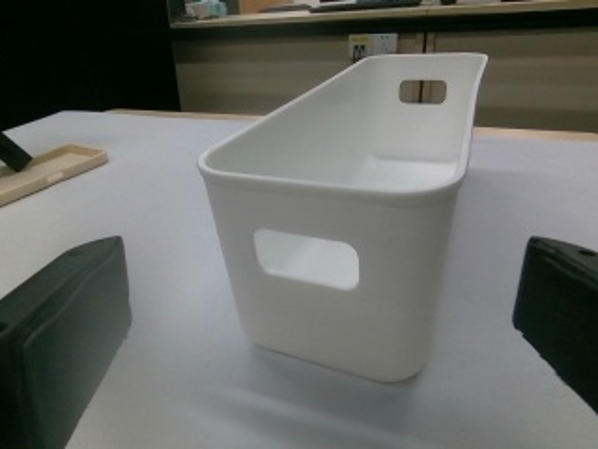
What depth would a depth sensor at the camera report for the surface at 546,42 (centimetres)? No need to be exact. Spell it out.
one hundred twenty-eight centimetres
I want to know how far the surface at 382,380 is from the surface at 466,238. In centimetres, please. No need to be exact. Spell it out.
fourteen centimetres
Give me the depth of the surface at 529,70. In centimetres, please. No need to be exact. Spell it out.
one hundred thirty-four centimetres
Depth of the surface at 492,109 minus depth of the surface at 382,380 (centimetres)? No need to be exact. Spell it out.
one hundred twenty-six centimetres
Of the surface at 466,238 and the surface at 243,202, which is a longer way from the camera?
the surface at 466,238
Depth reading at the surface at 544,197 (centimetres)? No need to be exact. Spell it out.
thirty-two centimetres
